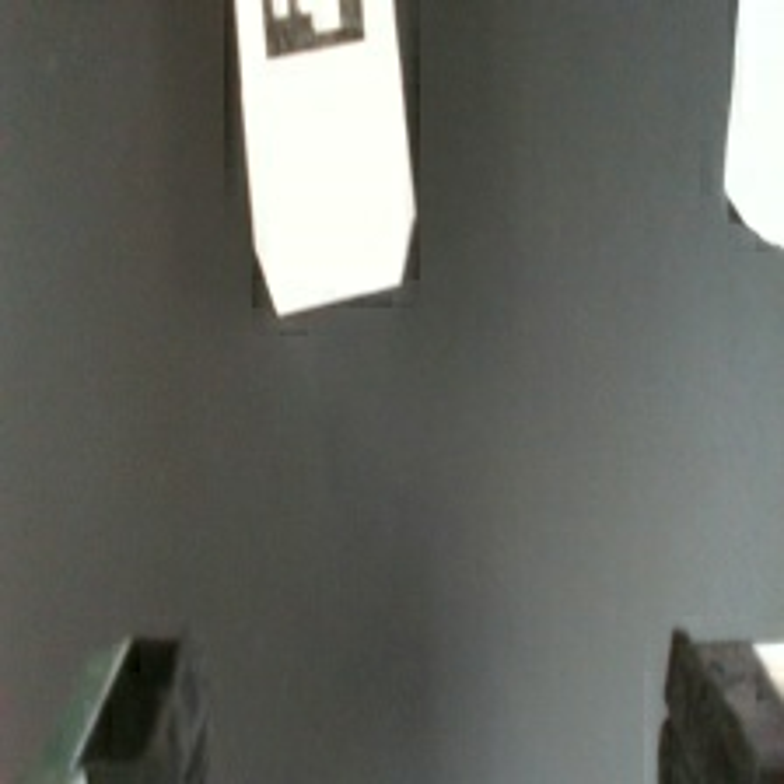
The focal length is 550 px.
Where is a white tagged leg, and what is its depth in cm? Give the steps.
Pixel: (334, 159)
Edge pixels: (246, 158), (410, 147)
Apparent size = sqrt((410 - 246)^2 + (158 - 147)^2) = 164 px
Actual size: about 3.1 cm
Distance = focal length * actual size / apparent size = 550 * 3.1 / 164 = 10.4 cm
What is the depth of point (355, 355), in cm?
13.2
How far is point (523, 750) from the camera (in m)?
0.128
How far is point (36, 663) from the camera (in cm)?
12.1
